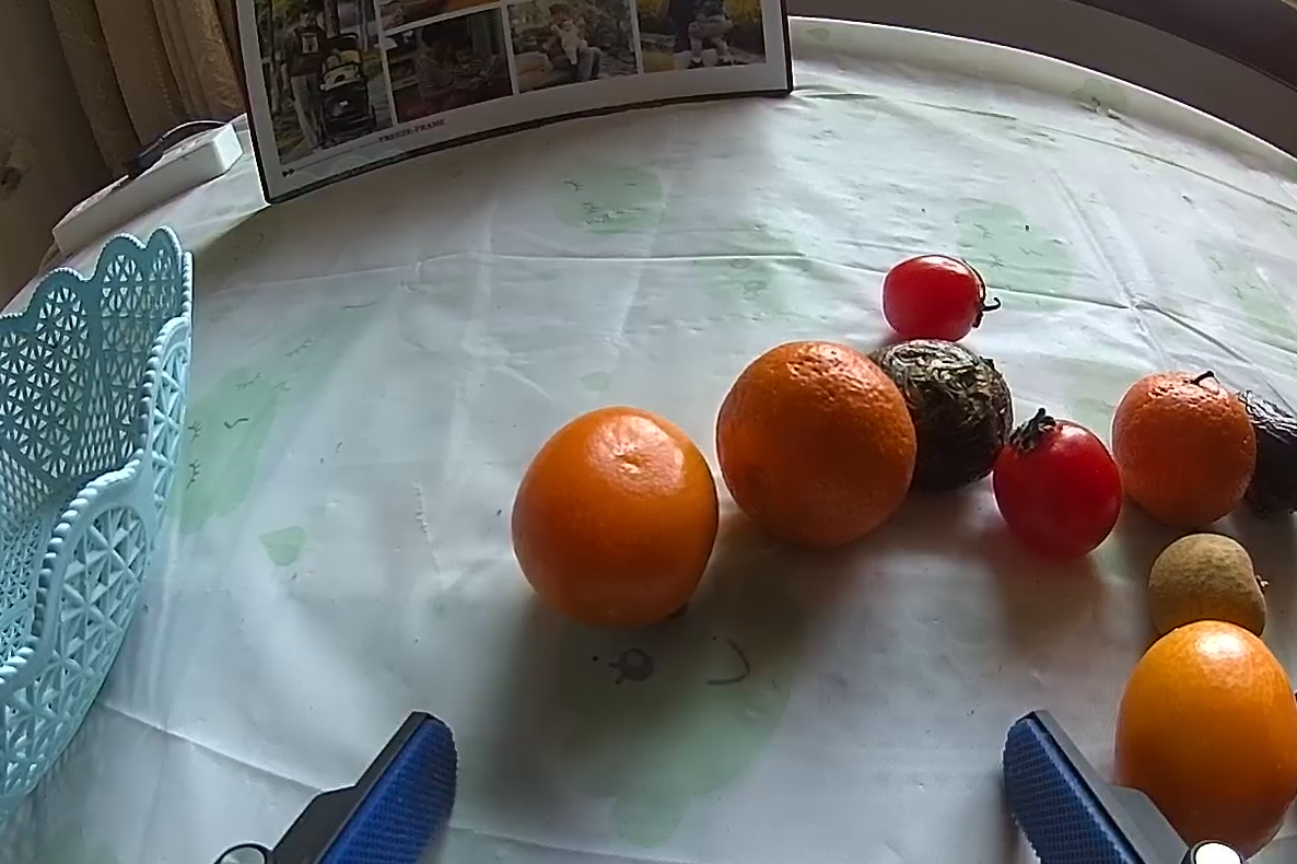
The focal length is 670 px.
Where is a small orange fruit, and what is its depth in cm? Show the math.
Location: (619, 504)
Endpoints: (578, 621), (652, 414)
Apparent span = sqrt((652 - 578)^2 + (621 - 414)^2) = 220 px
Physical span ≈ 3.8 cm
Distance = focal length * physical span / apparent span = 670 * 3.8 / 220 = 11.6 cm
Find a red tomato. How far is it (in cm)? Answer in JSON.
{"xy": [1056, 480], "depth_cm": 12.3}
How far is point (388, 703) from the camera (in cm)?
11.7
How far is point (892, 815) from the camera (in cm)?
10.6
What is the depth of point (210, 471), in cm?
15.3
